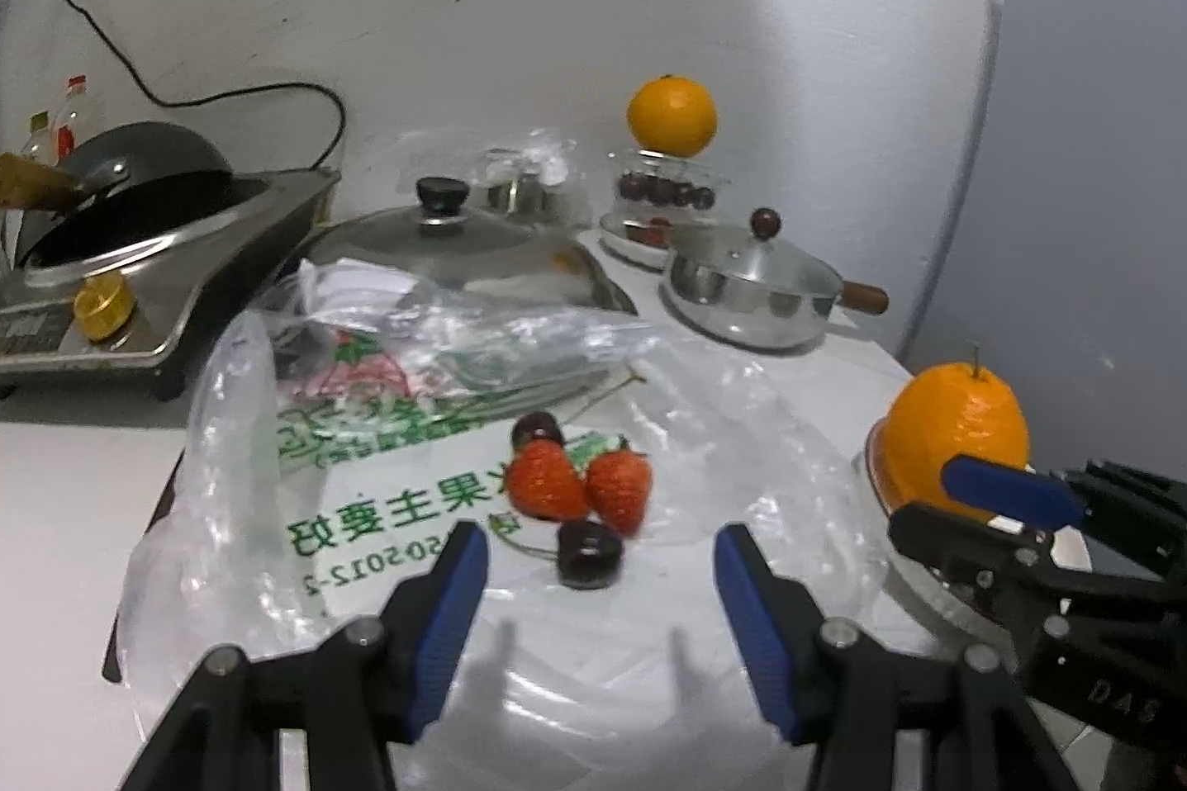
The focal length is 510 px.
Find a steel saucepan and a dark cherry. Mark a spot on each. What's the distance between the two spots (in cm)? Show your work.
Steel saucepan: pixel (739, 286), depth ≈ 36.5 cm
Dark cherry: pixel (588, 547), depth ≈ 19.2 cm
Gap in the image plane ≈ 18.5 cm
Depth gap = 36.5 - 19.2 = 17.3 cm
Total distance = √(gap in the image plane² + depth gap²) = √(18.5² + 17.3²) = 25.3 cm
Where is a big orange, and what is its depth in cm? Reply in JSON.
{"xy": [671, 115], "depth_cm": 43.5}
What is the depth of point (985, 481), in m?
0.14
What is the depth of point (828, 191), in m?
0.66
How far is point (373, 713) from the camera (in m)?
0.06
